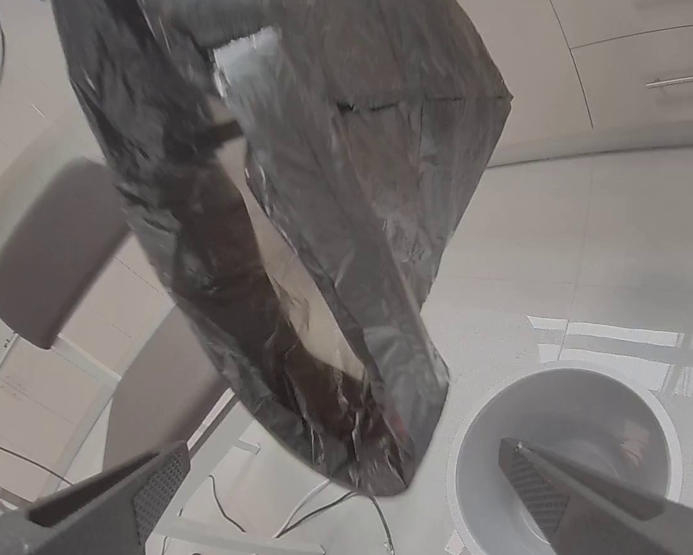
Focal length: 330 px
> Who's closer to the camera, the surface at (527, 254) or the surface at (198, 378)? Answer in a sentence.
Comparing the surface at (527, 254) and the surface at (198, 378), the smaller distance from the camera belongs to the surface at (198, 378).
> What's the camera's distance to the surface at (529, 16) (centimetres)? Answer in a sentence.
The surface at (529, 16) has a depth from the camera of 54.7 cm.
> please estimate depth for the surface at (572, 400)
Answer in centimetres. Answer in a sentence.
Along the camera's viewing axis, the surface at (572, 400) is 33.0 cm out.
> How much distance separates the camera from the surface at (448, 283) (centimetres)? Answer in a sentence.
The camera sees the surface at (448, 283) at a depth of 83.3 cm.
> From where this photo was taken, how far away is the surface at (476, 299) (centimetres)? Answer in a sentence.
The image puts the surface at (476, 299) at a depth of 74.7 cm.
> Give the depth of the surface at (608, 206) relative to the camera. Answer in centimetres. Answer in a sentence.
Along the camera's viewing axis, the surface at (608, 206) is 65.1 cm out.
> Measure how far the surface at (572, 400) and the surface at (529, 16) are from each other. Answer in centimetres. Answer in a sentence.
A string stretched from the surface at (572, 400) to the surface at (529, 16) would measure 75.9 cm.
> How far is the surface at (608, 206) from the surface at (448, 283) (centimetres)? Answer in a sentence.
The Euclidean distance from the surface at (608, 206) to the surface at (448, 283) measures 44.6 cm.
